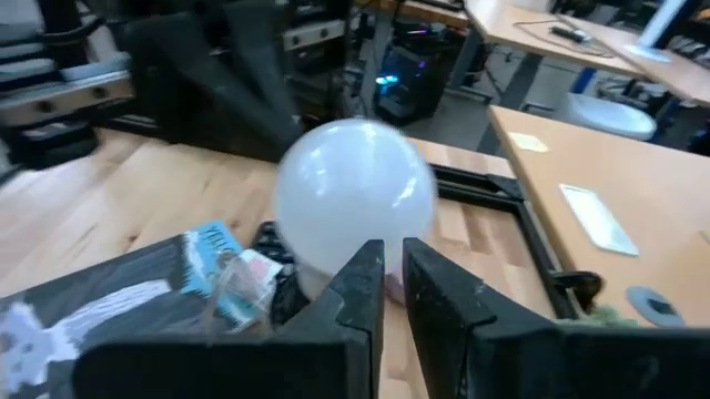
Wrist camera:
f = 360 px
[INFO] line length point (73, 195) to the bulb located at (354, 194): 46.5 cm
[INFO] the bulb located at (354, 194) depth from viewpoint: 13.5 cm
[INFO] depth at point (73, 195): 44.2 cm
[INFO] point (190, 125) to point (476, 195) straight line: 51.0 cm
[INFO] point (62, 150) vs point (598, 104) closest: Point (62, 150)
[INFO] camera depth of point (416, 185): 13.9 cm
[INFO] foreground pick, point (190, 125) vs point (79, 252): Point (190, 125)
